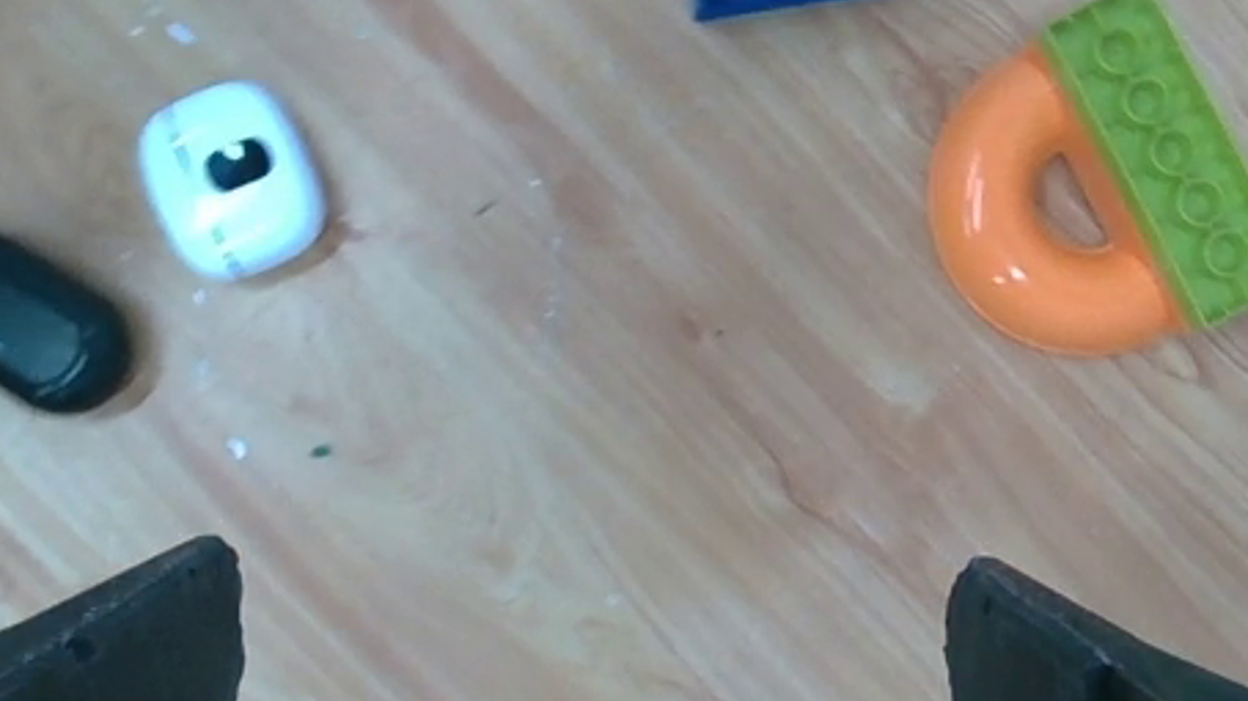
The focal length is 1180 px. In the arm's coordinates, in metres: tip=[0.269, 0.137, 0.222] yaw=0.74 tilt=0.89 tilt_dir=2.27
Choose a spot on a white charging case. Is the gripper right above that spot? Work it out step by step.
White charging case: pixel (226, 163)
Going straight down, the gripper lands at: (595, 495)
Offset right in the image ≈ -0.102 m
Offset up in the image ≈ 0.094 m
Image right, in the arm's axes = (cos(yaw), sin(yaw)) = (cos(0.74), sin(0.74)) = (0.738, 0.674)
Image up, in the arm's axes = (-sin(yaw), cos(yaw)) = (-0.674, 0.738)
Move = offset right · image right + offset up · image up = -0.102 · (0.738, 0.674) + 0.094 · (-0.674, 0.738) = (-0.139, 0.001) m
New position = tip + move = (0.269, 0.137) + (-0.139, 0.001) = (0.130, 0.138) m
Length of the move = √((-0.139)² + 0.001²) = 0.139 m
Lined up (within 0.02 m)? 0.139 ≥ 0.02, so no
